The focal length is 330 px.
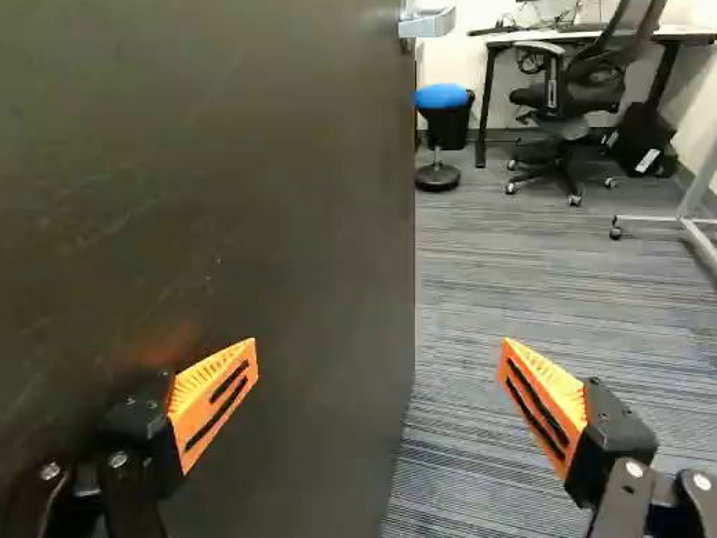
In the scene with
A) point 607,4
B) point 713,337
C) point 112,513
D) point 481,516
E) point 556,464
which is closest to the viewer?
point 112,513

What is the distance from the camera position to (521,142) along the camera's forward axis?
2622 mm

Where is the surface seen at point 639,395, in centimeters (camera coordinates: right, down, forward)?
(88.9, 39.9, 99.5)

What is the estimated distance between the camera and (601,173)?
2158 mm

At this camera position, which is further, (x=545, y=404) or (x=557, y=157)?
(x=557, y=157)

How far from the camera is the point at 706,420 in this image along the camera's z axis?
91.0cm

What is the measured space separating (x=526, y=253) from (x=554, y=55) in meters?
0.952

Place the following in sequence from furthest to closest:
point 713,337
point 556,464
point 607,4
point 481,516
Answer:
point 607,4
point 713,337
point 481,516
point 556,464

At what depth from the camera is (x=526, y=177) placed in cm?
208.5

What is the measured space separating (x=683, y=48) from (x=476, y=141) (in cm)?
136.3

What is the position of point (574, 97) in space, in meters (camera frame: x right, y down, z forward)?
(1.098, -0.875, 1.641)

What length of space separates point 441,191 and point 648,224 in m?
1.116

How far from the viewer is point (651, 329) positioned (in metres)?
1.173

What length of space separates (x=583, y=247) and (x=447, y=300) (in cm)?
77.9

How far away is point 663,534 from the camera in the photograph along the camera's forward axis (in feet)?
0.317

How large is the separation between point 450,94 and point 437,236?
81.4 cm

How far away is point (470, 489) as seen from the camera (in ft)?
2.842

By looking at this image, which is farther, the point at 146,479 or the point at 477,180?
the point at 477,180

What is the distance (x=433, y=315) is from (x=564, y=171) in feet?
4.657

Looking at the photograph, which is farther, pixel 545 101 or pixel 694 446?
pixel 545 101

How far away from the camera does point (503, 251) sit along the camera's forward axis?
64.02 inches

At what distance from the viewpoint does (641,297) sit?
129.3cm

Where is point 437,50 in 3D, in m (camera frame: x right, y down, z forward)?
(0.616, -1.698, 2.550)
